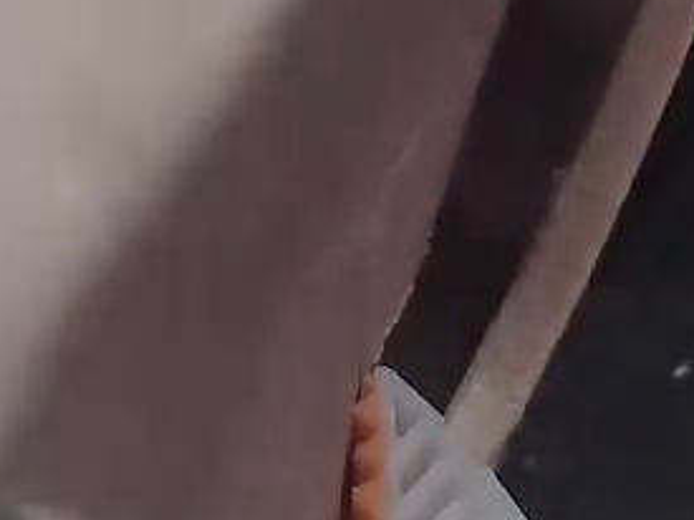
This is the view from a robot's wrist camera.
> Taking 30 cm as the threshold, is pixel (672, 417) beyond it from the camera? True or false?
False.
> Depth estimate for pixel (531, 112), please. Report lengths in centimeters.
Approx. 20.9 cm.
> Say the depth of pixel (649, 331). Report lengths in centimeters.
Approx. 21.3 cm.
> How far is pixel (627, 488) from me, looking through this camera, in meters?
Approx. 0.219 m.
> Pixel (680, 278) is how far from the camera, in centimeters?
Approx. 21.0 cm.
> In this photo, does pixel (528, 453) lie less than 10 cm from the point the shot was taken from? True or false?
False.
